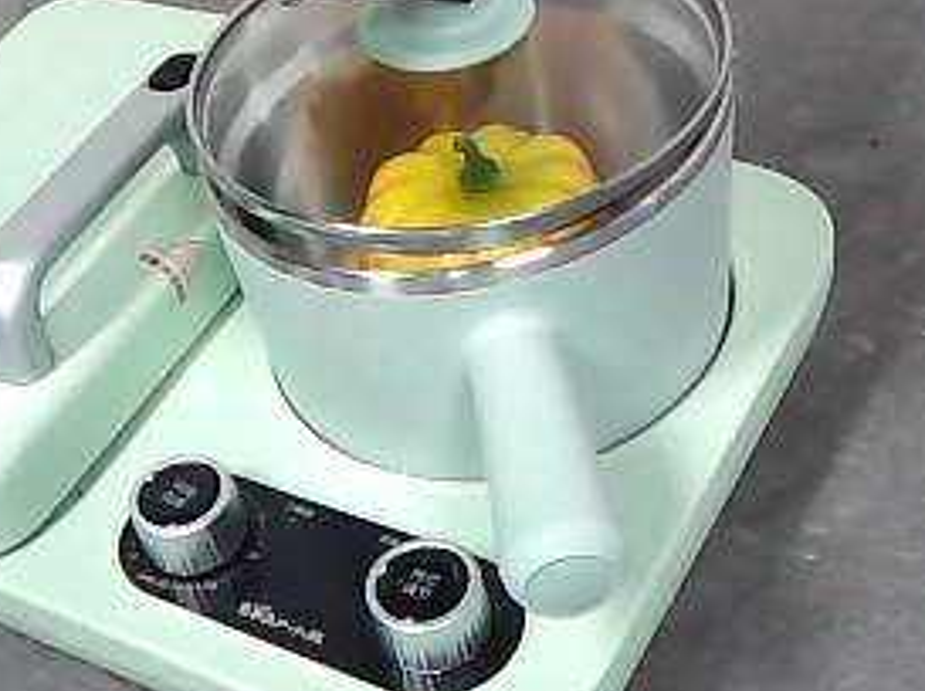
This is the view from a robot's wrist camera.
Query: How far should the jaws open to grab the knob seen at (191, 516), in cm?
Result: 3.3 centimetres
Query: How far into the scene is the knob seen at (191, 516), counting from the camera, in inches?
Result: 18.0 inches
